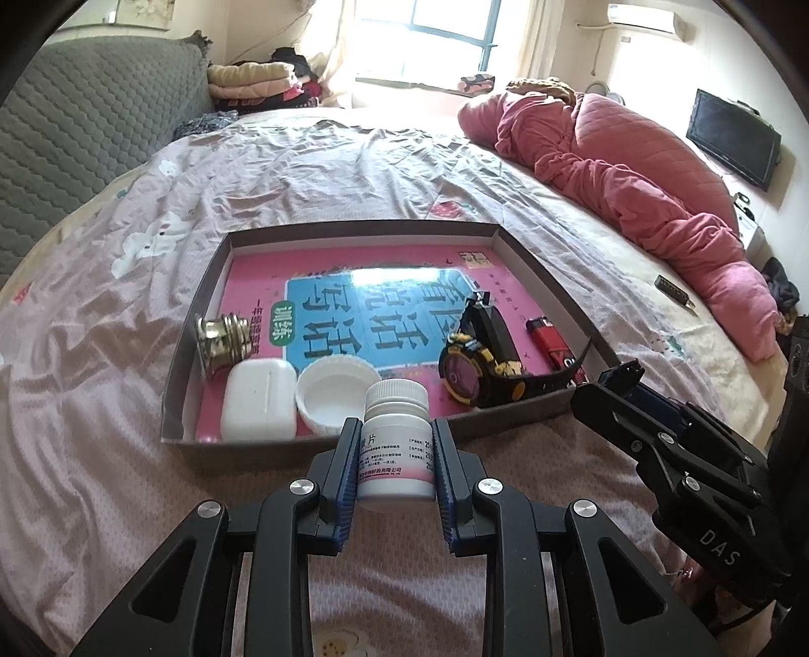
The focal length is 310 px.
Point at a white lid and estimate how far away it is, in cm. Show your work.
Location: (405, 391)
Edges: (366, 395), (428, 396)
Apparent span = sqrt((428 - 366)^2 + (396 - 395)^2) = 62 px
True span ≈ 2.4 cm
Distance from the camera = focal length * true span / apparent span = 310 * 2.4 / 62 = 12.0 cm
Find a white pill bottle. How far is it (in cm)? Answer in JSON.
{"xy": [397, 475], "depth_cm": 9.1}
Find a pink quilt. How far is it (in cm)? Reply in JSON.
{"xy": [532, 129], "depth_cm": 69.0}
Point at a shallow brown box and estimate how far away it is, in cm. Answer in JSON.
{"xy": [183, 386], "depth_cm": 15.7}
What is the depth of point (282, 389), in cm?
16.5
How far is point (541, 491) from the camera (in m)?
0.166
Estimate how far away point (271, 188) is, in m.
0.416
